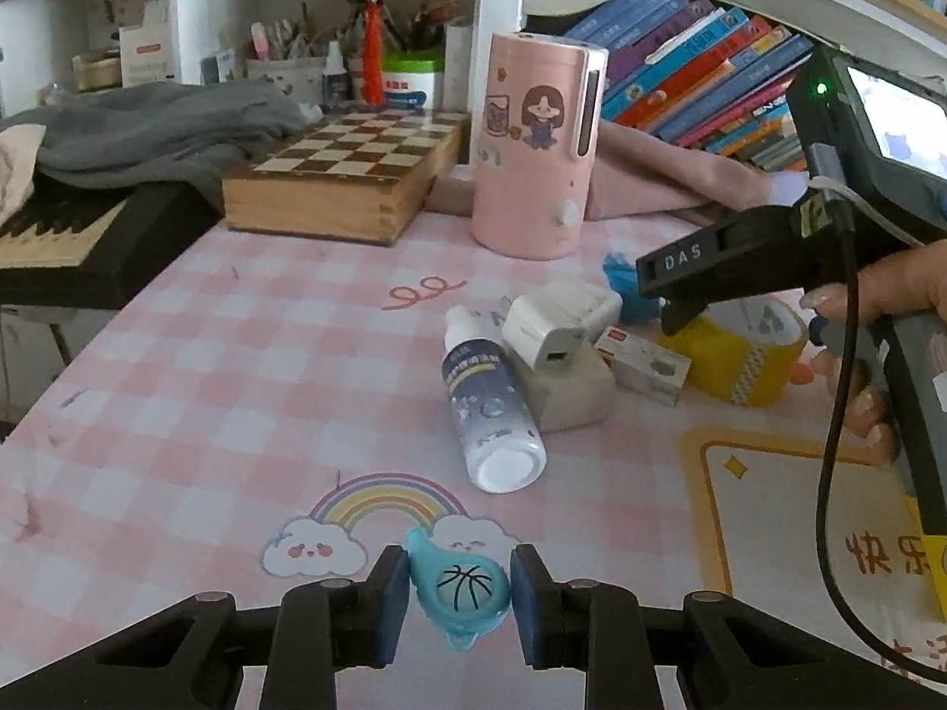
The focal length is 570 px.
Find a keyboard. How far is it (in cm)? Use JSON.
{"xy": [67, 247], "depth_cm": 37.8}
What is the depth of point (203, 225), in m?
0.430
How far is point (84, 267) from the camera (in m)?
0.362
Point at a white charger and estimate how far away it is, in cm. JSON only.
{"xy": [558, 327], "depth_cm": 25.5}
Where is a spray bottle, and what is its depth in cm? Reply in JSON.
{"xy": [490, 414], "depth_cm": 23.8}
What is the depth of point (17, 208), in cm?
40.8
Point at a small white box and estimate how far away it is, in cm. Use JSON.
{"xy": [642, 365], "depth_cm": 29.8}
